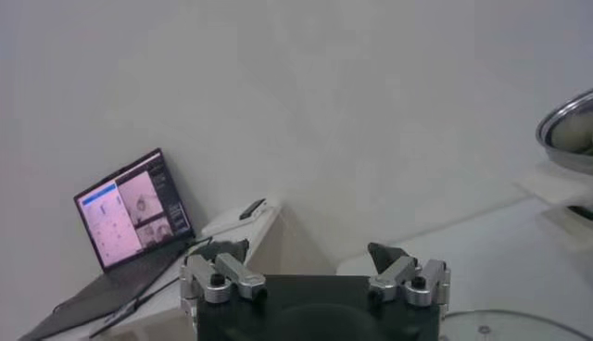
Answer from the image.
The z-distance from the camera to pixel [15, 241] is 108.7 cm.
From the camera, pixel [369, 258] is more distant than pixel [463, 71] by 11.7 cm.
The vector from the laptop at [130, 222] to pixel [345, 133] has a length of 66.1 cm.
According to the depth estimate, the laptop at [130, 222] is 87.7 cm from the camera.
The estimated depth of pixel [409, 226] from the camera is 69.3 cm.
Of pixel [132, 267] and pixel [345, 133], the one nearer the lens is pixel [345, 133].
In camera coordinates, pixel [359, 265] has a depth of 70.6 cm.
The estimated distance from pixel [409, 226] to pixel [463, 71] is 34.0 cm.
